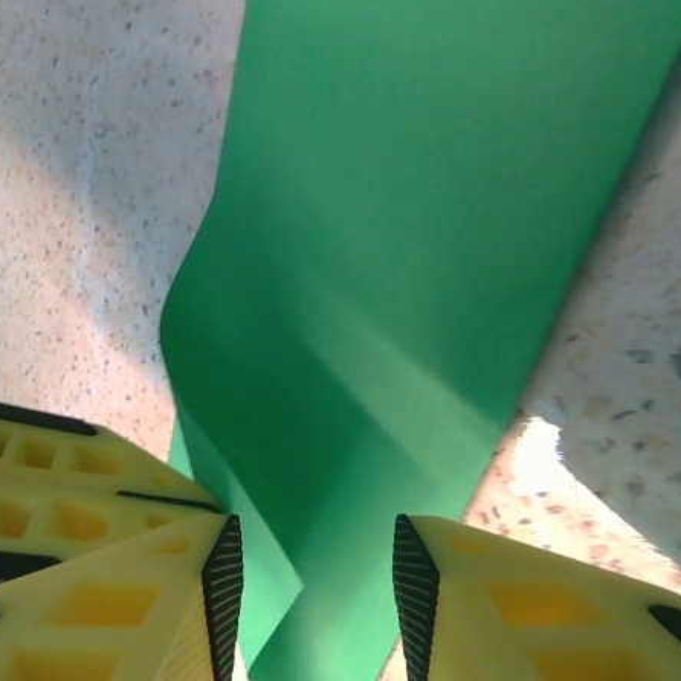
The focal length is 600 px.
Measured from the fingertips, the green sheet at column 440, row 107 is 0.08 m away.
